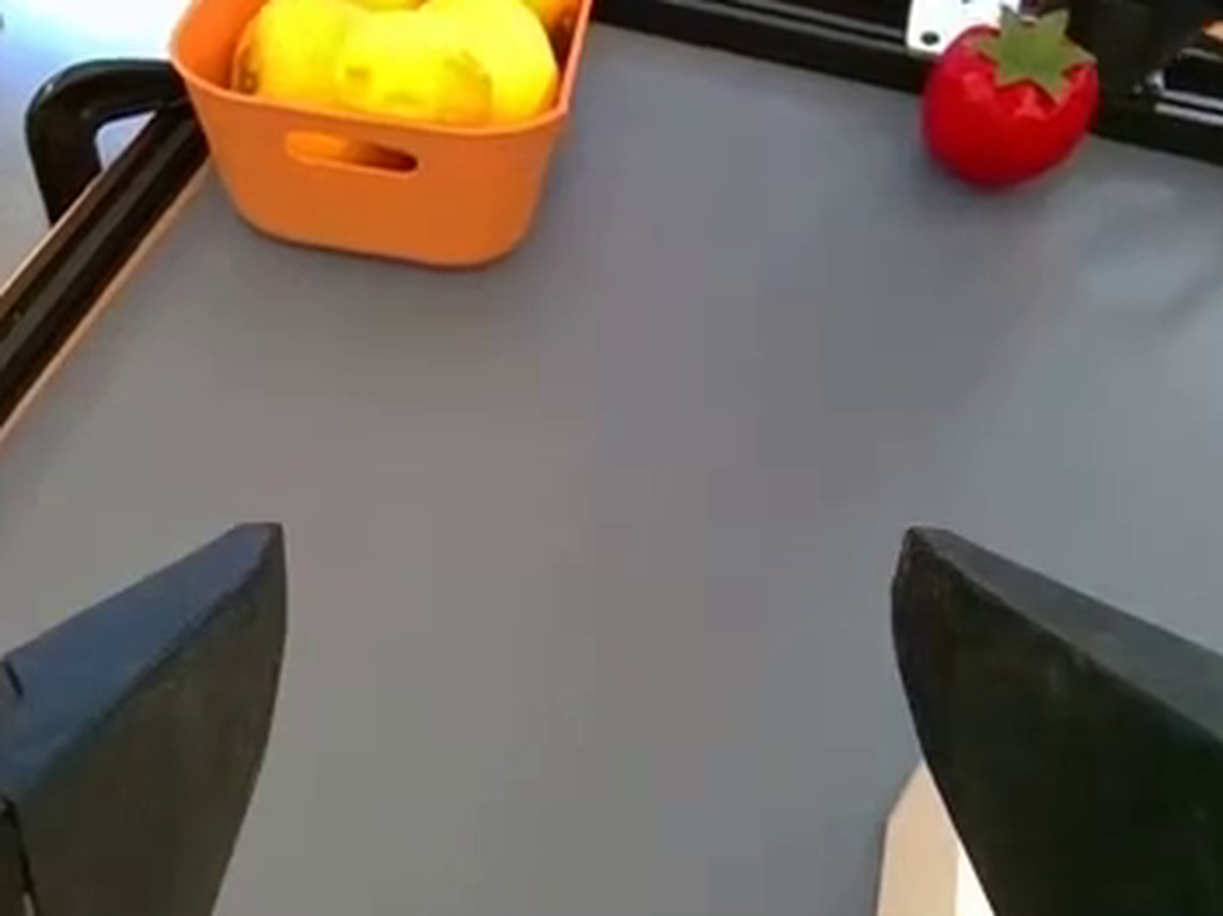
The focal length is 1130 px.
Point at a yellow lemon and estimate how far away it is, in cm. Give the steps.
Location: (409, 74)
Edges: (336, 67), (482, 67)
Size in pixels = 482 − 336 = 146 px
True size ≈ 5.4 cm
Distance from the camera = focal length × true size ÷ size in pixels = 1130 × 5.4 ÷ 146 = 41.8 cm
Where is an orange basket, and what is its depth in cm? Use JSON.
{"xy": [357, 182], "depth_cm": 40.7}
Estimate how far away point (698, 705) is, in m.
0.33
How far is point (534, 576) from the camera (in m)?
0.36
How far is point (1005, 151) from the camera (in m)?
0.46
